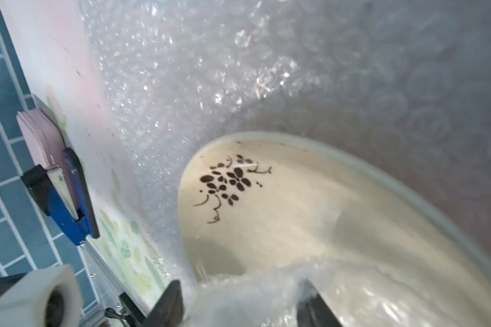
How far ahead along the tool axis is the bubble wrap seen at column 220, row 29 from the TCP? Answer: 53 millimeters forward.
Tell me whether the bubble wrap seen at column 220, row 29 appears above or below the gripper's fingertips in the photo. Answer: Above.
